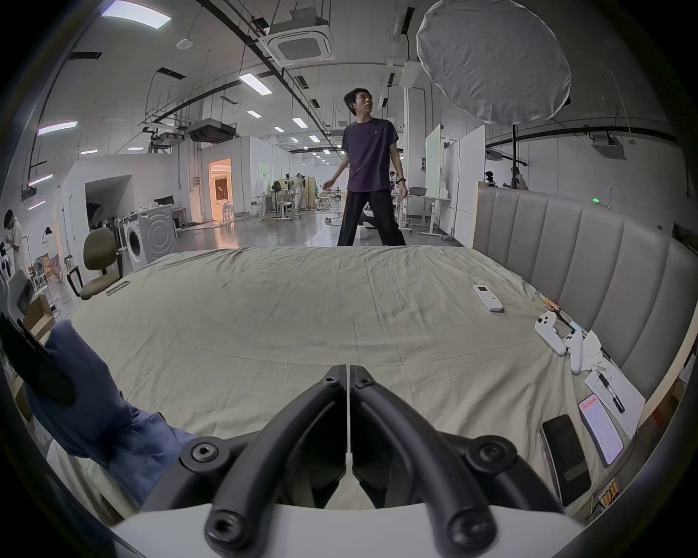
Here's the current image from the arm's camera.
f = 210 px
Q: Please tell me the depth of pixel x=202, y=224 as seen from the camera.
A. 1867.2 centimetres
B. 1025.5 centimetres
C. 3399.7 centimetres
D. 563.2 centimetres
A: D
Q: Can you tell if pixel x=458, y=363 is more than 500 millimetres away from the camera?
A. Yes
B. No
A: B
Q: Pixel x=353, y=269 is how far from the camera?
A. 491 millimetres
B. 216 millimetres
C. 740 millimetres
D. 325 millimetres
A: C
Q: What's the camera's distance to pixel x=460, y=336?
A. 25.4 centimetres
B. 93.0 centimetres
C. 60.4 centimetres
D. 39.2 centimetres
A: D
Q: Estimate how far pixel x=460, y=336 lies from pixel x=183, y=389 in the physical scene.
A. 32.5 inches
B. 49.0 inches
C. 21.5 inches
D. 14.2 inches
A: C
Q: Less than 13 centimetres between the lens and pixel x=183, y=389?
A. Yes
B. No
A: B
